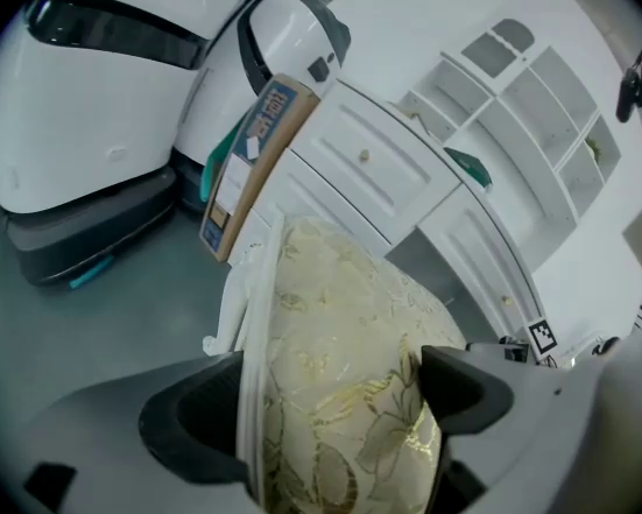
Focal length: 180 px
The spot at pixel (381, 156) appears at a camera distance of 36.2 cm.
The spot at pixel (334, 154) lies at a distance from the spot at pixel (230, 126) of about 40.7 cm.
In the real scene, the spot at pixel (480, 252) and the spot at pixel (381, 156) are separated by 32.7 cm, point to point.
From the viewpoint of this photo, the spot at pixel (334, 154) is 40.3 cm away.
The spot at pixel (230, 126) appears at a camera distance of 49.3 cm.
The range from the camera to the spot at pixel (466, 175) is 29.6 cm.
